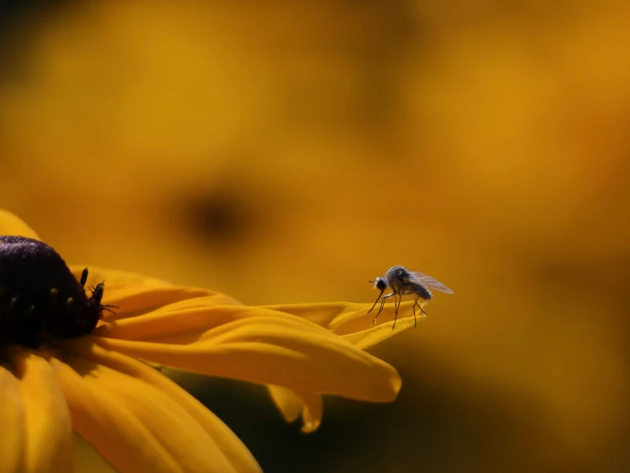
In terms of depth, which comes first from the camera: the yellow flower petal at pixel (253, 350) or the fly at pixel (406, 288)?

the yellow flower petal

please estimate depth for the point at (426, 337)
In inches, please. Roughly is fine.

5 in

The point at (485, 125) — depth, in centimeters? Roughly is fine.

15 cm

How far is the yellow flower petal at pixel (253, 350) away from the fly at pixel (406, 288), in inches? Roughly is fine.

1 in

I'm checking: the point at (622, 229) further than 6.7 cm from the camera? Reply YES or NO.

YES

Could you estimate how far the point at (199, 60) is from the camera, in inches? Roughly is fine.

7 in

